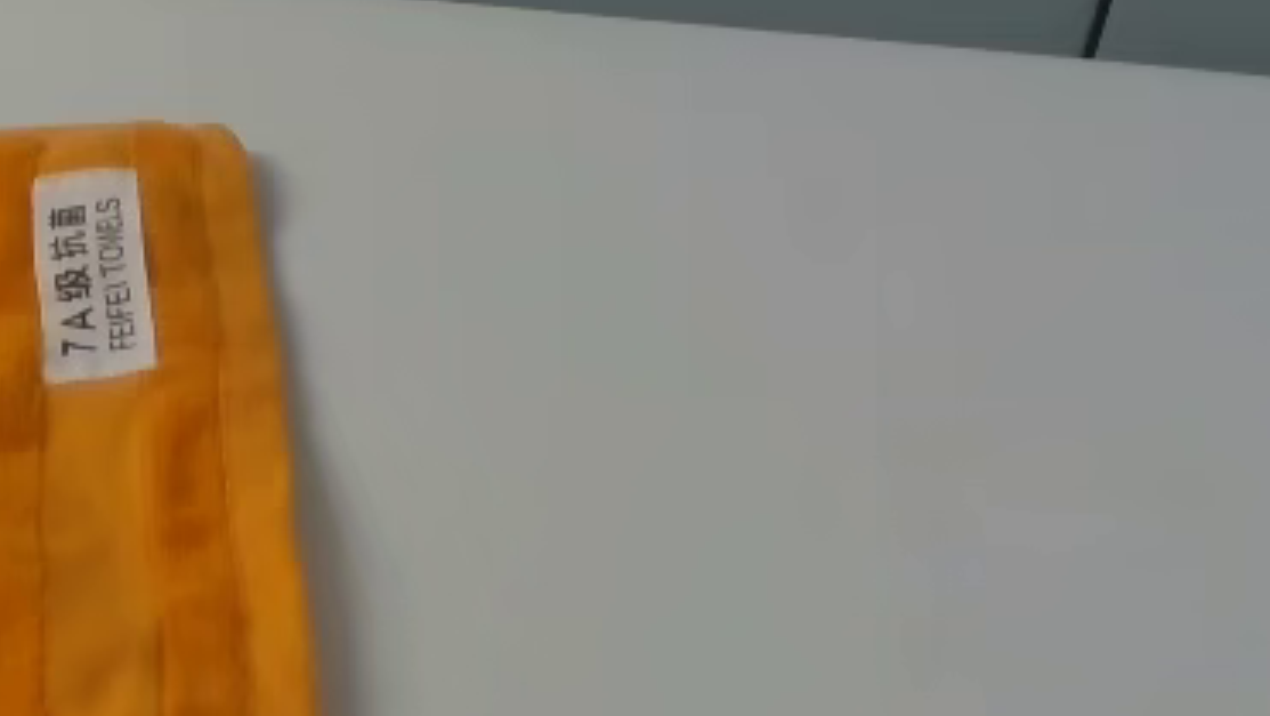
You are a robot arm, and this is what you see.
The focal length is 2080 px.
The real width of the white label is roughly 26 millimeters.
